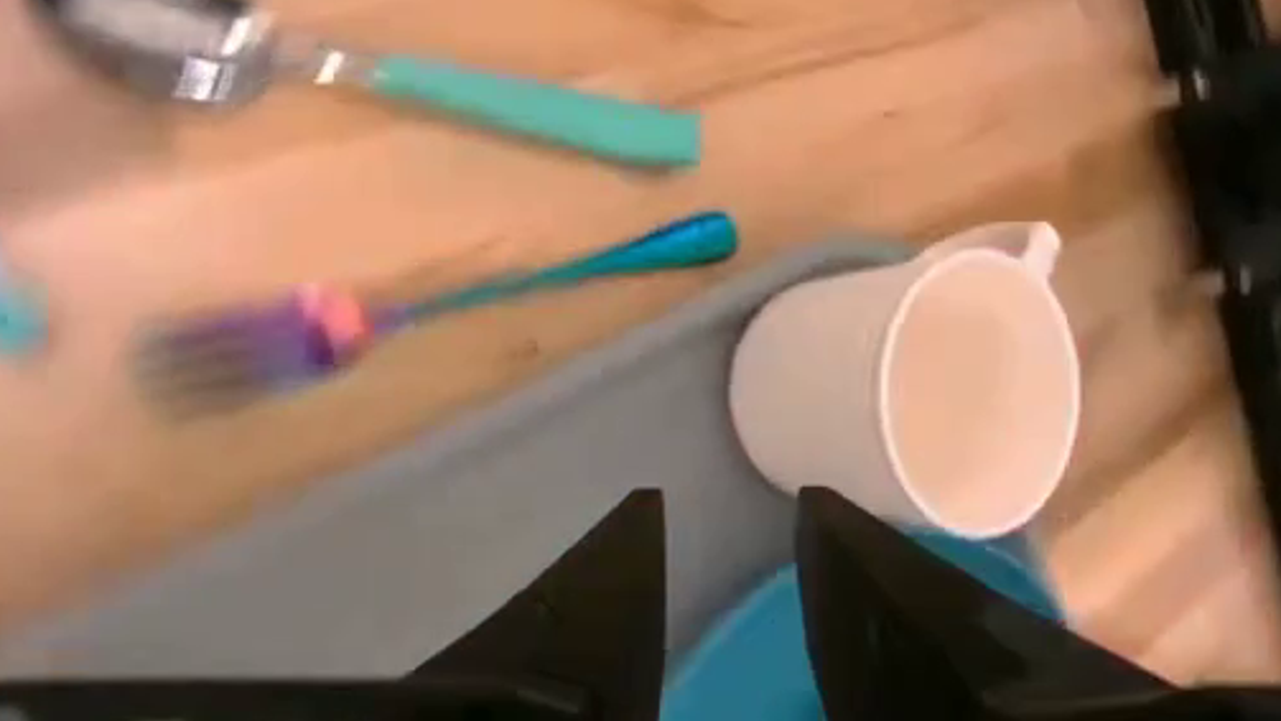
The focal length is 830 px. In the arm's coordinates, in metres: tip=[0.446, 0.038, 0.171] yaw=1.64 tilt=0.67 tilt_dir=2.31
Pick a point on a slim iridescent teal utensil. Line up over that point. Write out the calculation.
Slim iridescent teal utensil: at (215, 360)
Going straight down, the gripper lands at: (404, 467)
Error right in the image ≈ -0.054 m
Error up in the image ≈ 0.032 m
Image right, in the arm's axes = (cos(yaw), sin(yaw)) = (cos(1.64), sin(1.64)) = (-0.069, 0.998)
Image up, in the arm's axes = (-sin(yaw), cos(yaw)) = (-0.998, -0.069)
Move = error right × image right + error up × image up = -0.054 × (-0.069, 0.998) + 0.032 × (-0.998, -0.069) = (-0.028, -0.056) m
Target = tip + move = (0.446, 0.038) + (-0.028, -0.056) = (0.418, -0.018) m
Length of the move = √((-0.028)² + (-0.056)²) = 0.063 m
Lined up before moving (within 0.02 m)? 0.063 ≥ 0.02, so no
